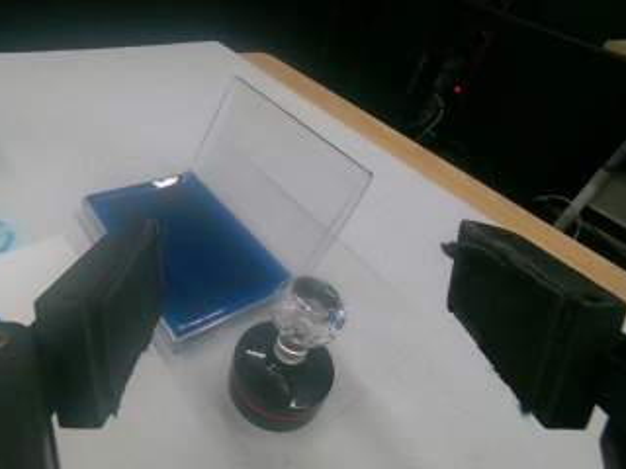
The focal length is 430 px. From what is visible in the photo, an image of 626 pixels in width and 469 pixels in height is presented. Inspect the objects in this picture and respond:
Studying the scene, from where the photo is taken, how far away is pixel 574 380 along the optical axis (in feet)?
0.239

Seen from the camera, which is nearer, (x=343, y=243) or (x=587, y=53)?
(x=343, y=243)

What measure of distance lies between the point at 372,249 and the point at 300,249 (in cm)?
8.8

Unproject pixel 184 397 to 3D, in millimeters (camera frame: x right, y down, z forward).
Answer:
(-65, 83, 211)

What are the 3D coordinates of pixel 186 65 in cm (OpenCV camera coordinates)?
(-16.4, -22.0, 53.7)

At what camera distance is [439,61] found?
6.153 ft

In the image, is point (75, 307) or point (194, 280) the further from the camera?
point (194, 280)

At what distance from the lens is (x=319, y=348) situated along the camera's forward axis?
0.225 m

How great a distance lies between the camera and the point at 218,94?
1.618ft

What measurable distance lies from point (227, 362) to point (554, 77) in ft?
5.871

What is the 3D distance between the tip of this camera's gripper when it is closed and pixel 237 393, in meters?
0.125

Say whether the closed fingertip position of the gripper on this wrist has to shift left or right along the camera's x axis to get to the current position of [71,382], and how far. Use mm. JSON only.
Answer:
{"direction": "left", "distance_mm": 36}

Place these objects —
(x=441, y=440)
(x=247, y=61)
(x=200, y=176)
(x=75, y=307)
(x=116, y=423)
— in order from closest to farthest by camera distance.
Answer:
(x=75, y=307) → (x=116, y=423) → (x=441, y=440) → (x=200, y=176) → (x=247, y=61)

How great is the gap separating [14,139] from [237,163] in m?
0.197

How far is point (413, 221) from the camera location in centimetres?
39.0

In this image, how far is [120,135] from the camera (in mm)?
378

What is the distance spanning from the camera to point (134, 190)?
300 mm

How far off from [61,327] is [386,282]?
10.82 inches

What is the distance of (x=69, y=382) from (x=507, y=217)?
1.555ft

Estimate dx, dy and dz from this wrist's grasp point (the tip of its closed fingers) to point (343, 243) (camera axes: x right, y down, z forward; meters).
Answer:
(0.025, 0.000, 0.228)

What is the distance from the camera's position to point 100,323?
6.4 cm

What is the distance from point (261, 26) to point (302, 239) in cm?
139.3

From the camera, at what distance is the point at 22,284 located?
0.767 ft

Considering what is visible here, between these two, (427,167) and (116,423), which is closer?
(116,423)

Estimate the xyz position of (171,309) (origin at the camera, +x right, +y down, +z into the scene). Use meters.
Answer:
(-0.080, 0.042, 0.232)

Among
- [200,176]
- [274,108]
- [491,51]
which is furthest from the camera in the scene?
[491,51]

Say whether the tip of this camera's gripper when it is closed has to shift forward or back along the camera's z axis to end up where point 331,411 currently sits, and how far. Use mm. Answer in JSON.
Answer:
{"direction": "forward", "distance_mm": 116}
